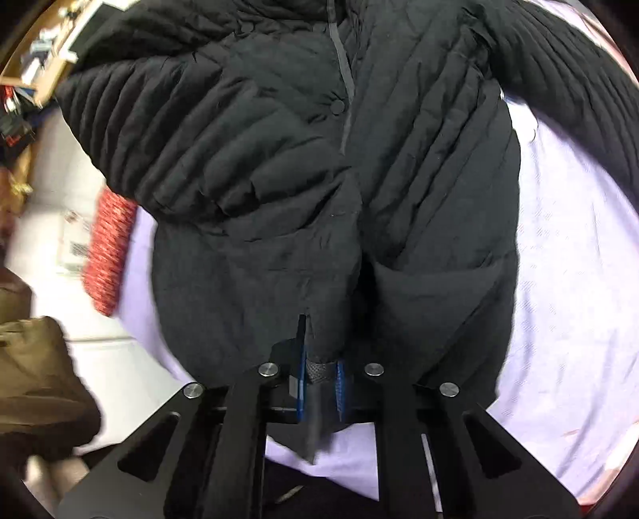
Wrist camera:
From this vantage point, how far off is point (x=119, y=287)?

47.3 centimetres

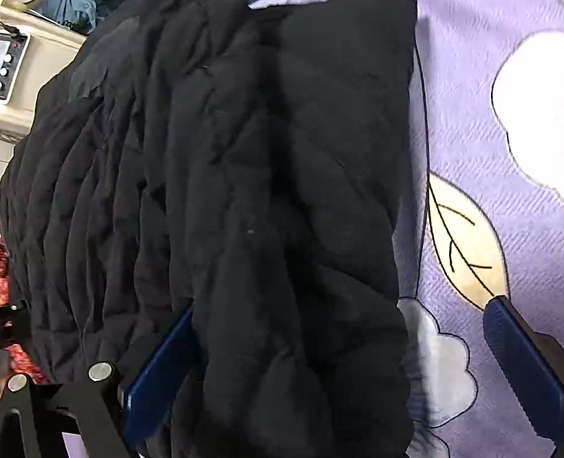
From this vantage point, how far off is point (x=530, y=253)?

8.8 centimetres

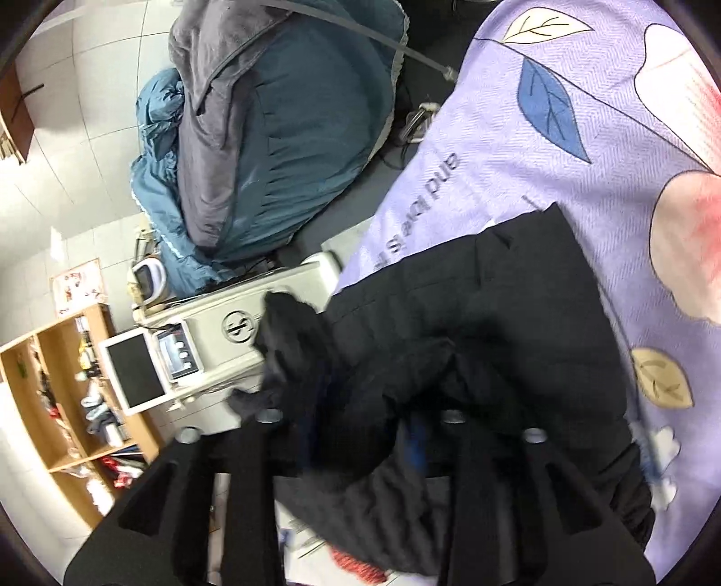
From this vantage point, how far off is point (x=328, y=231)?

142.9 centimetres

